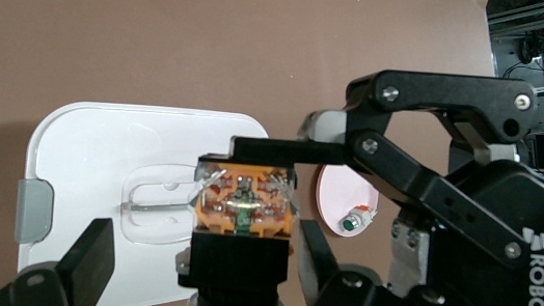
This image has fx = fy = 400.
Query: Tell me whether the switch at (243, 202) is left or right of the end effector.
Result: Right
